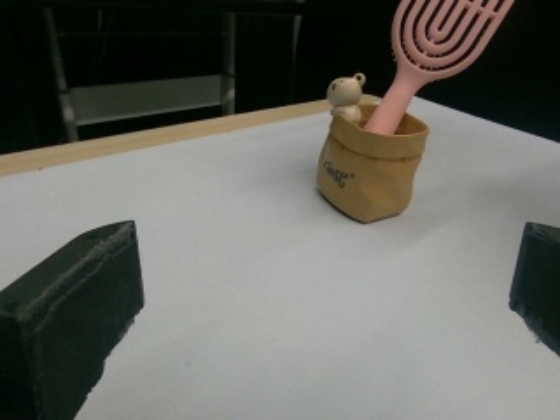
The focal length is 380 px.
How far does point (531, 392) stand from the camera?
19.1 centimetres

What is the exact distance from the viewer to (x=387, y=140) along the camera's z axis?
0.269m

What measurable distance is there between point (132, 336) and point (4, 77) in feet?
4.067

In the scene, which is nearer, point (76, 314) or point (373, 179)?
point (76, 314)

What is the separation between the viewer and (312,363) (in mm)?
196

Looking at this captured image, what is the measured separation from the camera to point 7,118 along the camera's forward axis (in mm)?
1162

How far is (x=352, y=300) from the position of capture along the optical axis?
237mm

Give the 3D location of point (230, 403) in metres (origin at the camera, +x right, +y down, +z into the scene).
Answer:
(-0.023, 0.089, 0.175)

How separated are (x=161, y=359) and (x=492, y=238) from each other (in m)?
0.268

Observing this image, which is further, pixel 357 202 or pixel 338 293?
pixel 357 202

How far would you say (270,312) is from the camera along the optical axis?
0.732 feet

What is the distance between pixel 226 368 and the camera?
0.623 feet

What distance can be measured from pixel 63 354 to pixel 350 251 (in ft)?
0.771

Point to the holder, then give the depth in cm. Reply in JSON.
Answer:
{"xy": [371, 167], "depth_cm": 28.1}

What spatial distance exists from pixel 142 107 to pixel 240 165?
1.528 metres

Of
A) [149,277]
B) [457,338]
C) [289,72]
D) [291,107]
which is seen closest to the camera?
[457,338]

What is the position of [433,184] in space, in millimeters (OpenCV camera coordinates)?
(157, -26, 384)

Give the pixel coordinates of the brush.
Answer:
(433, 42)

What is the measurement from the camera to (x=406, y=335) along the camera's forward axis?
0.216m
